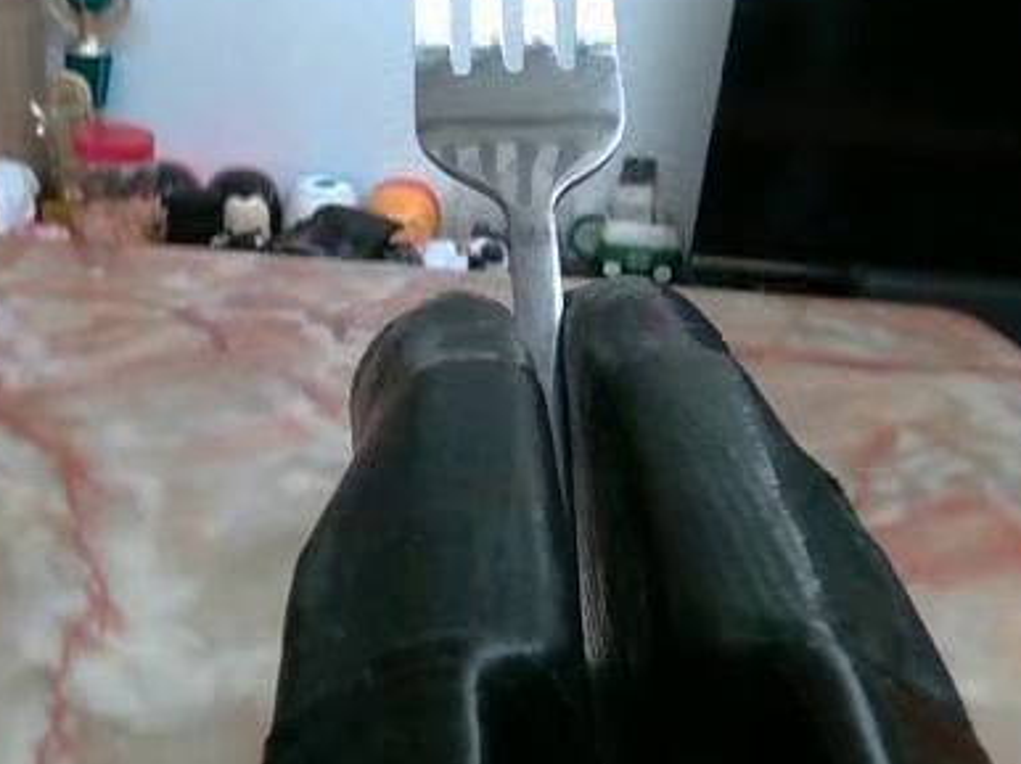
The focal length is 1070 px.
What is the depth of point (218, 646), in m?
0.394
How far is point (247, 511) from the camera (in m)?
0.488
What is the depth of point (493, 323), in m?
0.093
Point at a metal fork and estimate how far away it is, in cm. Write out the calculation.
Position in the image: (522, 130)
Edge pixels: (416, 105), (622, 105)
Span in pixels = 622 - 416 = 206 px
Actual span: about 2.3 cm
Distance from the camera = focal length * actual span / span in pixels = 1070 * 2.3 / 206 = 11.9 cm
